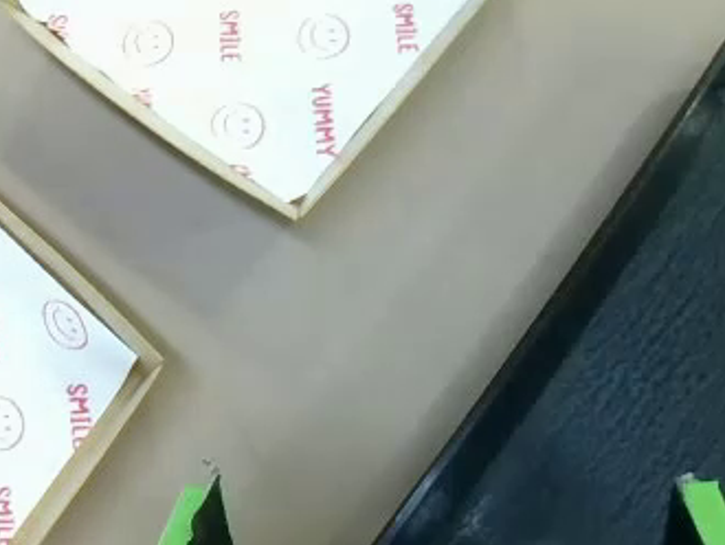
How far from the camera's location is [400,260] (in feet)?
0.85

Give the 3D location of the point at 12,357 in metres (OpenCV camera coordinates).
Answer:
(-0.117, 0.027, 0.247)

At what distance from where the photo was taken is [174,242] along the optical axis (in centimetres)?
25.8

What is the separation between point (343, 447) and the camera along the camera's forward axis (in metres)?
0.25

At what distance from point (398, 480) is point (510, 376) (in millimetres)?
50

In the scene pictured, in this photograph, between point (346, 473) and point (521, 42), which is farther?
point (521, 42)

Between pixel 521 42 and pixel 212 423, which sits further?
pixel 521 42

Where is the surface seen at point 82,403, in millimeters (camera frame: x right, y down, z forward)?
(-92, 42, 248)

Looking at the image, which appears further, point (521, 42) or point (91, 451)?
point (521, 42)

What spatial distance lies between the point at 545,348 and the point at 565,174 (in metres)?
0.06

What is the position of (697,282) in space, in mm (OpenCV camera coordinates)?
(114, 3, 256)

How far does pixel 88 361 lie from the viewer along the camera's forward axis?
246 mm

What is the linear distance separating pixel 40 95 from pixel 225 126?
0.07 meters

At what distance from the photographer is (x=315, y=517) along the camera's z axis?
0.24 meters

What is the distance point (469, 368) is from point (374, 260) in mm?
46

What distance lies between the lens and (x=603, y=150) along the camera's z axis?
27.0 centimetres

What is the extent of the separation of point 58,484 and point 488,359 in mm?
148

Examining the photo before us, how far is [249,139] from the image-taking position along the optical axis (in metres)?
0.26

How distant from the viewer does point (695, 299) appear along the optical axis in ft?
0.84

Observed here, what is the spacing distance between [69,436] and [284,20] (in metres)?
0.16

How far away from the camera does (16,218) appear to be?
0.25 meters
